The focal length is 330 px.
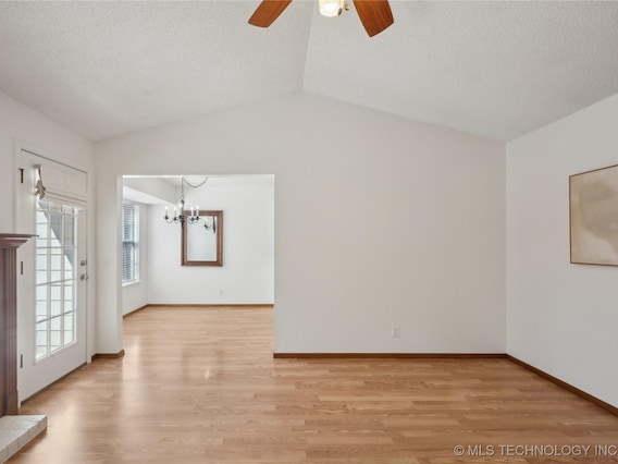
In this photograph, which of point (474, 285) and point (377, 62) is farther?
point (474, 285)

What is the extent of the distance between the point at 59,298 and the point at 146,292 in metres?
3.71

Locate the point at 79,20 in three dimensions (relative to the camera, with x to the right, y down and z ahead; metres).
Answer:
(-1.48, -1.37, 2.13)

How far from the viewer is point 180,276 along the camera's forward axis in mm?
6957

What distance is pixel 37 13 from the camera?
79.1 inches

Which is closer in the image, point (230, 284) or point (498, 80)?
point (498, 80)

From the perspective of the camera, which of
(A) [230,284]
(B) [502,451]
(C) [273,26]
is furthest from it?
(A) [230,284]

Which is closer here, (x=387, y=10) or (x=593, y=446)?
(x=387, y=10)

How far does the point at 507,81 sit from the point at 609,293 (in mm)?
1962

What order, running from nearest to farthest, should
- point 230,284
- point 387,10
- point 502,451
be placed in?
point 387,10 < point 502,451 < point 230,284

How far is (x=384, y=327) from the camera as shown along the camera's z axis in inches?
156

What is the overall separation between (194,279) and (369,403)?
5.04 meters

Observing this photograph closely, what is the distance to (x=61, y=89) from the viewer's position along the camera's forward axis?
9.15 ft

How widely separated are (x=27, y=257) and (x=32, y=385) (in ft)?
3.72

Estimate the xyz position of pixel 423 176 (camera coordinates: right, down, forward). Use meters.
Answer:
(1.38, -0.66, 4.01)

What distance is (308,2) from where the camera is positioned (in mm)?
2487

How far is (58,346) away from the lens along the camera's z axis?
10.8 feet

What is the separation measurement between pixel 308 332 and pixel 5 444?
2.68 m

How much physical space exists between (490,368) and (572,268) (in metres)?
1.37

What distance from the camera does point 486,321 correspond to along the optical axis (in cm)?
401

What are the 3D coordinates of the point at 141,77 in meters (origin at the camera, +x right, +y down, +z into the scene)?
(-1.48, -1.37, 2.94)

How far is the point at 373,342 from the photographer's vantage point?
3.97 metres

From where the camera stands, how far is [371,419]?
2610 mm
